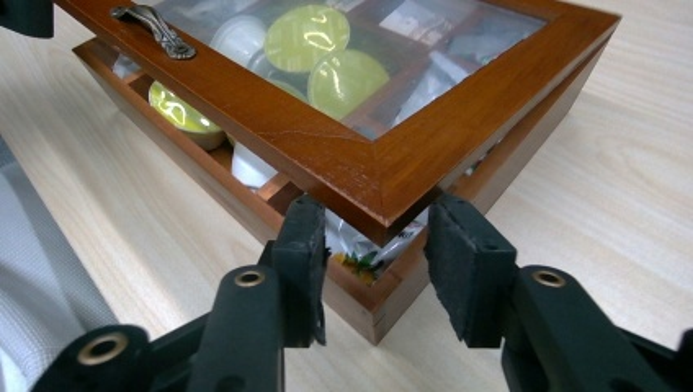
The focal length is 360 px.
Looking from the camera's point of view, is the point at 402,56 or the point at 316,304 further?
the point at 402,56

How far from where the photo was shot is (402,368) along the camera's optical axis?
0.152 m

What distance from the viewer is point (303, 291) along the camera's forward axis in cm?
7.3

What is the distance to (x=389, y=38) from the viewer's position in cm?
20.4

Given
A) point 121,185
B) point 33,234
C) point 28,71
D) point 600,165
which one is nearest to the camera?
point 600,165

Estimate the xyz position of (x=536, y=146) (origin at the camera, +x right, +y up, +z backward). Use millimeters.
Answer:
(106, 28, -197)

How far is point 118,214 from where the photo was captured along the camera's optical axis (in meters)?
0.214

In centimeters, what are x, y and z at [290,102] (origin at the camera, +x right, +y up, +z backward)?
(-1.8, 3.1, -11.7)

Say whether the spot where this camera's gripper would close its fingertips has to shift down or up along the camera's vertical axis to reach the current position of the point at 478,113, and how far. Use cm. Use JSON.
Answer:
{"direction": "up", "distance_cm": 3.3}

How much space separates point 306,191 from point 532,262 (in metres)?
0.133

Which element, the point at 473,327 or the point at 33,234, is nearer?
the point at 473,327

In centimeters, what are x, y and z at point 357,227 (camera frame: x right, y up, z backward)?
(0.3, -0.8, -8.8)

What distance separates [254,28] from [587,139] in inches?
8.59

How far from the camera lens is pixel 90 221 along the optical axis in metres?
0.214

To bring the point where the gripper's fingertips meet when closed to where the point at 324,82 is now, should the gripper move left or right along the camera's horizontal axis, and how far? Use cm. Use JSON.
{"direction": "left", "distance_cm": 2.0}

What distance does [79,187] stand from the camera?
23.0cm

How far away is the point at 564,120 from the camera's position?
0.226 m

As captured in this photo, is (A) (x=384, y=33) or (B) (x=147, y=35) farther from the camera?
(A) (x=384, y=33)

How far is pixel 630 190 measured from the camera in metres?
0.192

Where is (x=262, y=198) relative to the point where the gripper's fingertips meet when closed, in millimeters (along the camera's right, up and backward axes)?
(-43, 5, -32)

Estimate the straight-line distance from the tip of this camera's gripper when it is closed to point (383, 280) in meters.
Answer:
0.025

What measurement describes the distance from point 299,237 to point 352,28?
0.574 ft

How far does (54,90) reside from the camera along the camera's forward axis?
294mm

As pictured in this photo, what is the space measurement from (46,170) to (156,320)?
0.153 meters

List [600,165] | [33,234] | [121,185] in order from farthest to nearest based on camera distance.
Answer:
[33,234]
[121,185]
[600,165]

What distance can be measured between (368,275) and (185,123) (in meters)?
0.134

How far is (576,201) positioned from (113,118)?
315 millimetres
